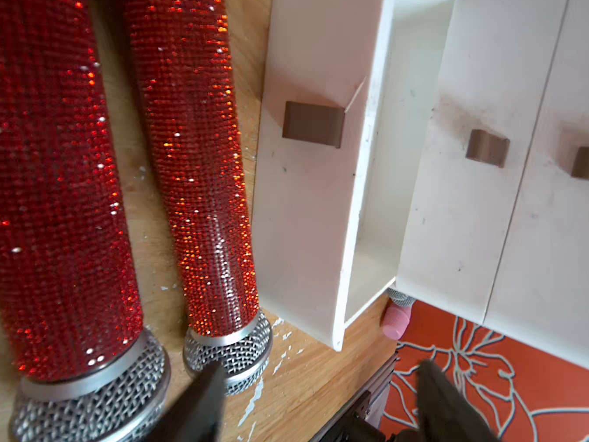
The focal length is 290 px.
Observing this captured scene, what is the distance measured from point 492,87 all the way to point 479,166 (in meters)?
0.057

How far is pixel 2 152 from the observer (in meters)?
0.086

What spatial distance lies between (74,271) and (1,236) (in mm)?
20

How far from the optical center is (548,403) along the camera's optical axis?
605 mm

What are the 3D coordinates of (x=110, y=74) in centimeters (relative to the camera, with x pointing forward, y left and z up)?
(12.6, 7.6, 5.7)

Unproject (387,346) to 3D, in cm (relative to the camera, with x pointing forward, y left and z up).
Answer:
(64.9, -20.7, -25.8)

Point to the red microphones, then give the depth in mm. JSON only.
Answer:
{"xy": [192, 134], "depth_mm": 133}

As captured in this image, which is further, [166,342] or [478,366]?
[478,366]

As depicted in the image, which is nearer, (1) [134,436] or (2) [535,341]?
(1) [134,436]

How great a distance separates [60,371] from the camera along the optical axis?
0.347 ft

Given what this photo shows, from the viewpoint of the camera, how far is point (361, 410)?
570 millimetres

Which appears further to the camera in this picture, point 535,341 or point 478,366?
point 478,366

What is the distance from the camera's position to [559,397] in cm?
59.5

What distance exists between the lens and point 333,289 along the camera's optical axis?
7.36 inches

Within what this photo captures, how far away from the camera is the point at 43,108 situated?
8.8 cm

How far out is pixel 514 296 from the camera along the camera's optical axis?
0.206m

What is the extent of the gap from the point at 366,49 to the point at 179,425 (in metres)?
0.162

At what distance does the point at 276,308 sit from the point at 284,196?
7.8cm
